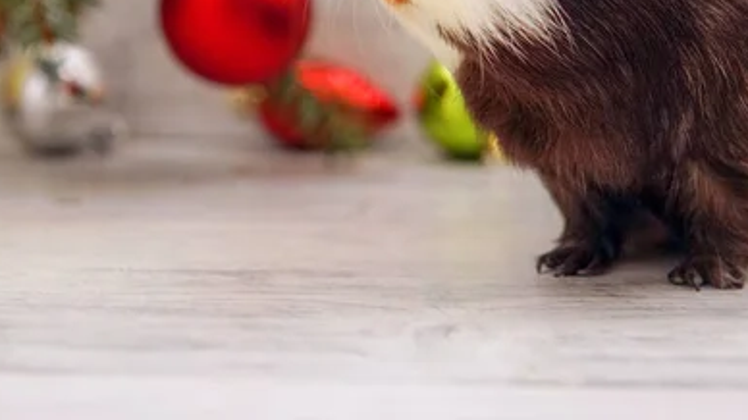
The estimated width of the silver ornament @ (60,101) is 4.3 cm.
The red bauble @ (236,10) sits 72.0 cm from the camera.
